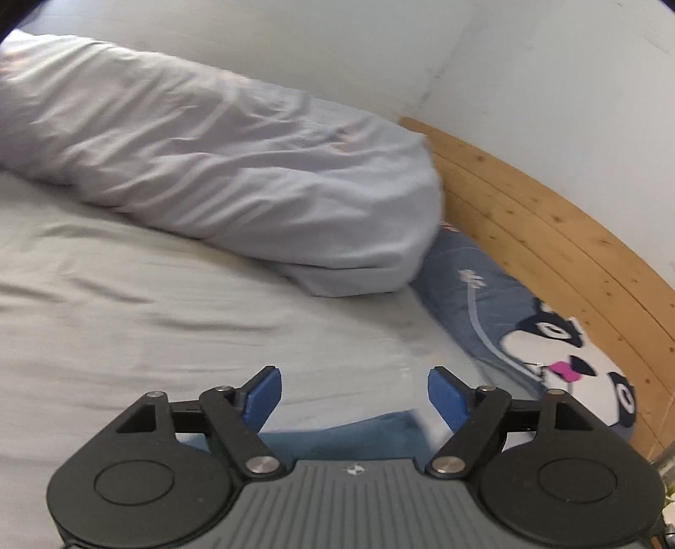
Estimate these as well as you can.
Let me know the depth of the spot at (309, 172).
51.1 cm
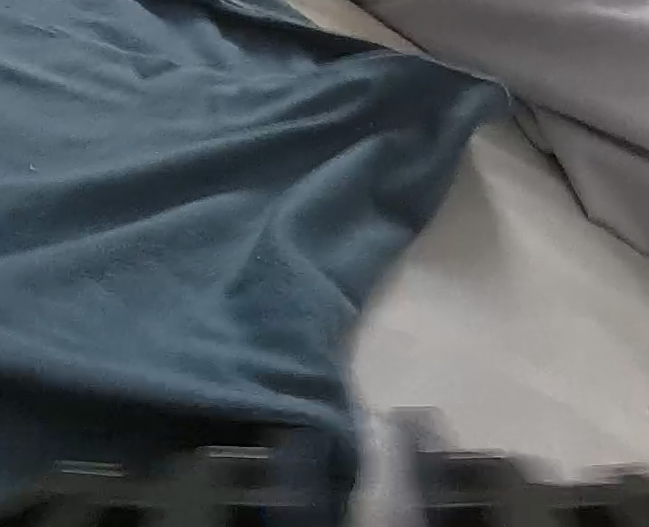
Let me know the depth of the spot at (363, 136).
25.1 cm
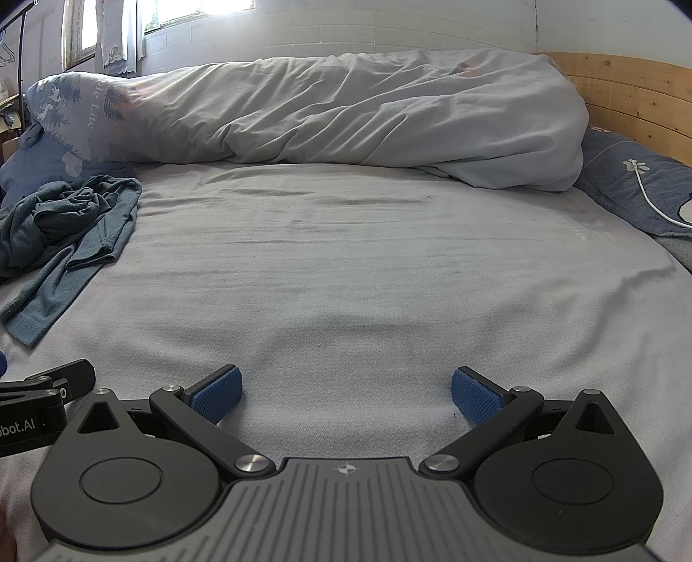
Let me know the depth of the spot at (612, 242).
29.4 cm
